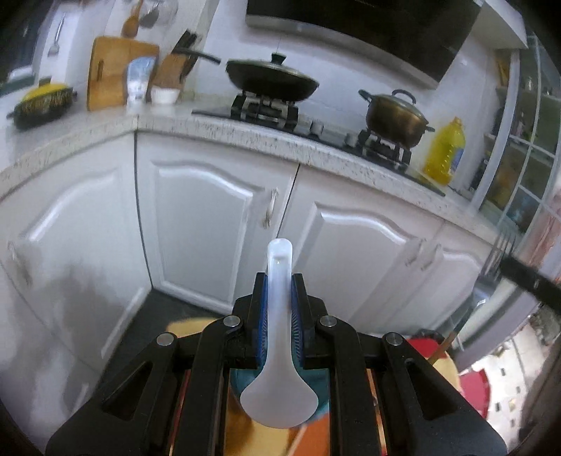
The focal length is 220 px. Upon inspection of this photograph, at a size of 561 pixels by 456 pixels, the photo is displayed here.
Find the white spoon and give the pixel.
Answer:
(278, 378)

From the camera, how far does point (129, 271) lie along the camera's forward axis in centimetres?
61.3

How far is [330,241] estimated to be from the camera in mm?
572

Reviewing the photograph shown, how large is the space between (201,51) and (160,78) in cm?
30.2

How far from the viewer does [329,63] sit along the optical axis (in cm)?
74.3

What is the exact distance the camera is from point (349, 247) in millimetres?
575

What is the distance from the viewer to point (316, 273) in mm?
641

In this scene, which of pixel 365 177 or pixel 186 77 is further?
pixel 186 77

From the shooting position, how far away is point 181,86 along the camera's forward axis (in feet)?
2.260

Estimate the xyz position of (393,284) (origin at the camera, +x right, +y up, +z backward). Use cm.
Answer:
(38.9, -18.3, -63.4)

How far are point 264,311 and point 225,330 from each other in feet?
0.075

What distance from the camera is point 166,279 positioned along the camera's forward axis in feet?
2.545

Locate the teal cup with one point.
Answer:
(317,380)

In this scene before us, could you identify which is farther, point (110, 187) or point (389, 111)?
point (389, 111)

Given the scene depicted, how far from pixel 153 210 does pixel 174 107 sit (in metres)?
0.345

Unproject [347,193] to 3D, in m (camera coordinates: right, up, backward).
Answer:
(0.167, 0.087, -0.491)

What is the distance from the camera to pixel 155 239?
661 mm

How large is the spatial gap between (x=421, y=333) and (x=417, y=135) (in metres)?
0.800
